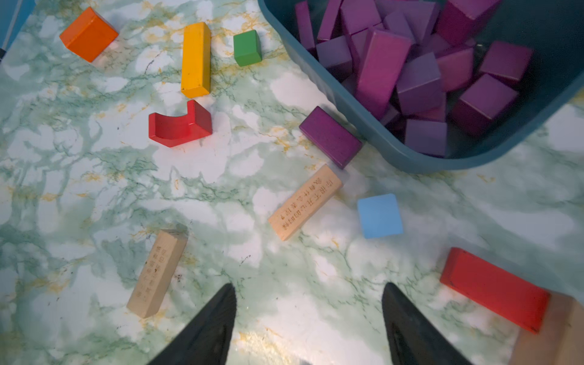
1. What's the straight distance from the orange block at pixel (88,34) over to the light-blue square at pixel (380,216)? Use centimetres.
Approx. 43 cm.
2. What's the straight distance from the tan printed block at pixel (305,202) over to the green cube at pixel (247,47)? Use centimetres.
Approx. 18 cm.
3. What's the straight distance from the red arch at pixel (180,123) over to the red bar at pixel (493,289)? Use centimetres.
Approx. 32 cm.
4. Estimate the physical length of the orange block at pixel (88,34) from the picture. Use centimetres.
Approx. 6 cm.
